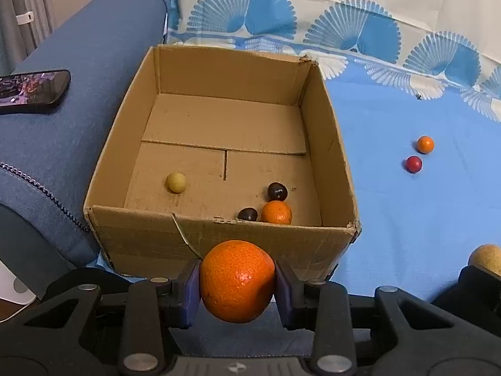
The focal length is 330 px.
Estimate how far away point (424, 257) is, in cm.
43.7
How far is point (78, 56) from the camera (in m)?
0.43
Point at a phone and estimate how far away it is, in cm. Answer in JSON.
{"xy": [26, 91], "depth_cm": 33.7}
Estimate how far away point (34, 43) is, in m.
0.74
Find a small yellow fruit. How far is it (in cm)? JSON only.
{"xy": [491, 257], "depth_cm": 13.7}
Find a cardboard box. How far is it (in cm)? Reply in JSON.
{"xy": [240, 121], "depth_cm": 55.2}
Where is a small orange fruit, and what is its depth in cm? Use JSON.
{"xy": [237, 275], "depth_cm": 12.6}
